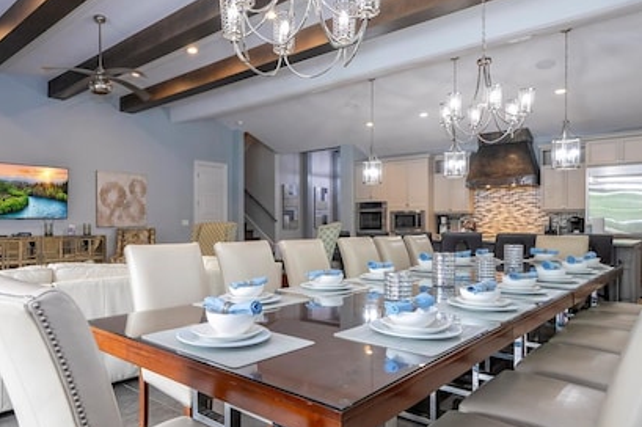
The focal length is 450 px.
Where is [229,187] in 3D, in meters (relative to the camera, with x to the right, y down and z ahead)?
(-1.94, -0.53, 9.28)

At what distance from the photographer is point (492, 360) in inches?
128

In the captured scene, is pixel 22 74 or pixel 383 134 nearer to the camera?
pixel 22 74

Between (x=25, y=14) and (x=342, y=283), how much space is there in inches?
154

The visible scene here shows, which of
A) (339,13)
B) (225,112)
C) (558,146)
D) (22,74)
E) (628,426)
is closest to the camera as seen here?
(628,426)

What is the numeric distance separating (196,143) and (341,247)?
619cm

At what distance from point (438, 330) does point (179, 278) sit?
128cm

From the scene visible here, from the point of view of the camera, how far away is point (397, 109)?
7631 mm

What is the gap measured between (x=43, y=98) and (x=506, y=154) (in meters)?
7.31

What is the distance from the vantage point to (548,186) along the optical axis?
7.96 metres

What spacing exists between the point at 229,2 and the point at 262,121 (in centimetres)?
670

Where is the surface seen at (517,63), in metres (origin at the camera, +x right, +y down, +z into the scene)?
(2.29, -1.79, 5.94)

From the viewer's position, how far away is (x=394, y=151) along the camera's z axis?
9305 mm

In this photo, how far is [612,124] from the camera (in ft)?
24.3

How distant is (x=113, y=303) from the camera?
8.68 feet

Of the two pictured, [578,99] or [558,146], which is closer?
[558,146]

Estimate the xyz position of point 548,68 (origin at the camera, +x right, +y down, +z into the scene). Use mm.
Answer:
(2689, -1749, 6065)

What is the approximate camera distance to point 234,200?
9313 millimetres

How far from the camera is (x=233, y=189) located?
30.6 feet

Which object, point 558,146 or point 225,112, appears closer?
point 558,146

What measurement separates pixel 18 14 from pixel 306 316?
4345mm

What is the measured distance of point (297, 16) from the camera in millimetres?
4686

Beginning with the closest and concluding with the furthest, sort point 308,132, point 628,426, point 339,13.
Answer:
point 628,426, point 339,13, point 308,132
